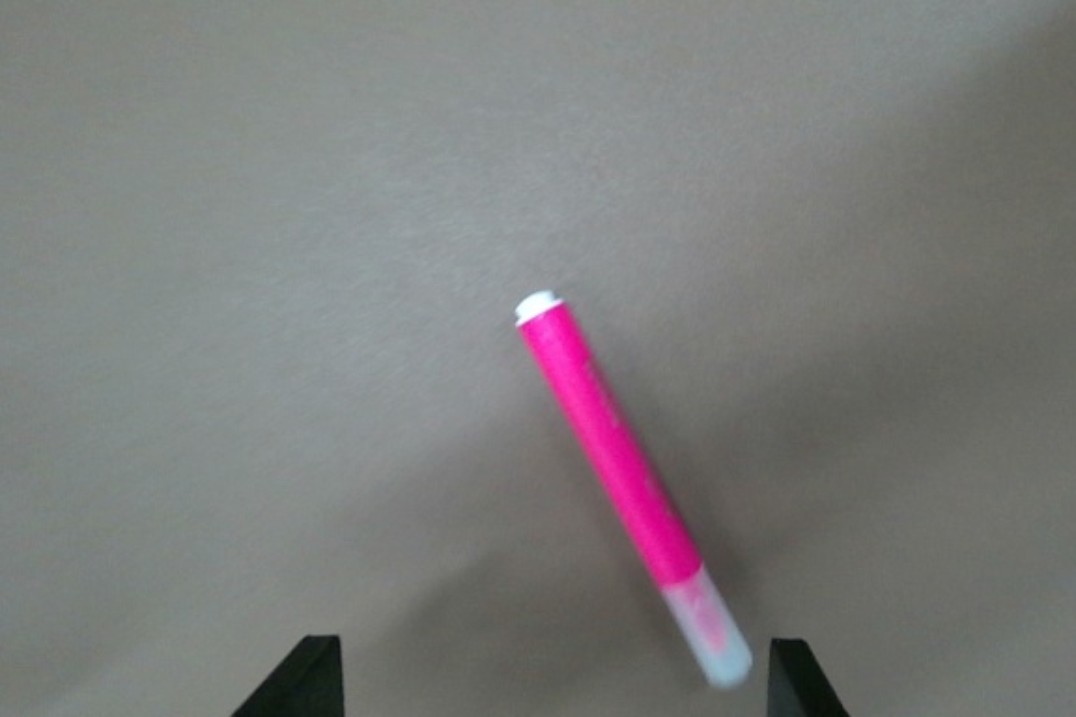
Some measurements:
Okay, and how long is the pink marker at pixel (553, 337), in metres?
0.130 m.
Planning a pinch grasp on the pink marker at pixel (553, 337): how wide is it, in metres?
0.014 m.
